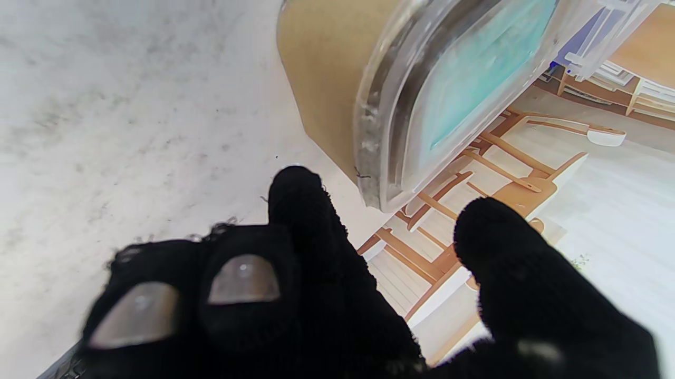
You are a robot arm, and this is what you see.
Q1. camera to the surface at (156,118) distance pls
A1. Measured from the camera, the surface at (156,118) is 112 millimetres away.

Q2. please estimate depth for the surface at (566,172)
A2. The distance from the camera to the surface at (566,172) is 452 millimetres.

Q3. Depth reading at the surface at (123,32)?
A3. In this image, the depth of the surface at (123,32) is roughly 89 millimetres.

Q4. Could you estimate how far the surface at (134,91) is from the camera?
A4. The depth of the surface at (134,91) is 101 millimetres.

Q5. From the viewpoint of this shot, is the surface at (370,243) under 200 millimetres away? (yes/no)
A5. no

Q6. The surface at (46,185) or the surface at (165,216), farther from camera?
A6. As for the surface at (46,185) and the surface at (165,216), the farther away is the surface at (165,216).

